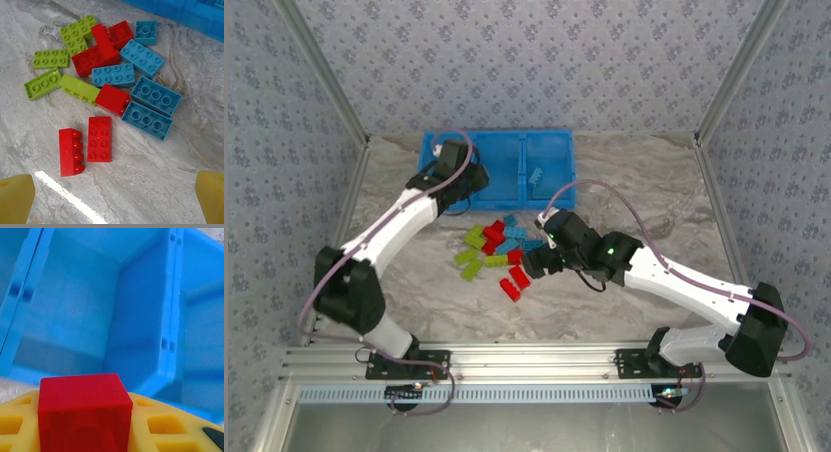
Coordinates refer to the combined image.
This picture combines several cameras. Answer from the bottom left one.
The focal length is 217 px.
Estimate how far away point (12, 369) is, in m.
0.209
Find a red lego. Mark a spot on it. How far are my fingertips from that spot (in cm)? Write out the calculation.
Where the fingertips would meet: pixel (83, 405), depth ≈ 9.3 cm
Red lego: pixel (85, 397), depth ≈ 6.5 cm
Forward = object depth - fingertip depth = 6.5 - 9.3 = -2.8 cm
Right of the fingertips ≈ 0.0 cm
Down from the fingertips ≈ -1.3 cm
Straight-line distance = √(forward² + right² + down²) = √((-2.8)² + 0.0² + (-1.3)²) = 3.1 cm
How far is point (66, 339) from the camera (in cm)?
29.5
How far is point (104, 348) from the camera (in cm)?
31.4
